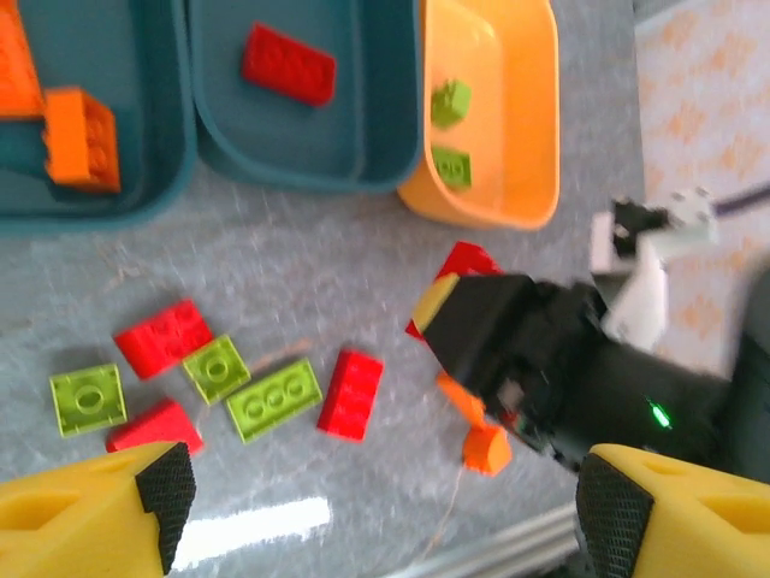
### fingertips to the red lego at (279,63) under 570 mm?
Yep

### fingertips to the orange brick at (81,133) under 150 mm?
Nope

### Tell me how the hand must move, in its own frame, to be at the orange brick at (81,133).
Left 163 mm, up 38 mm, forward 190 mm

